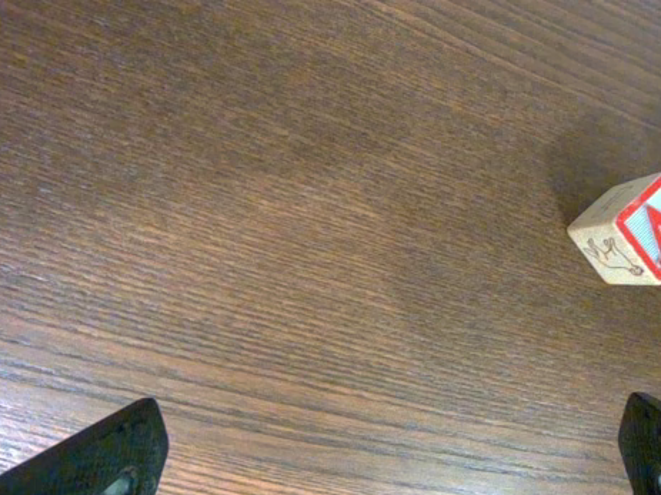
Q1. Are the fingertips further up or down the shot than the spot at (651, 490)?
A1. up

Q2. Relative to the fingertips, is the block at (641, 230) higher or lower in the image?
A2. higher

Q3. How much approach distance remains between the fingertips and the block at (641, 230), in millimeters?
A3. 78

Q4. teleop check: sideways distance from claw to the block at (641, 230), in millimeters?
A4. 86 right

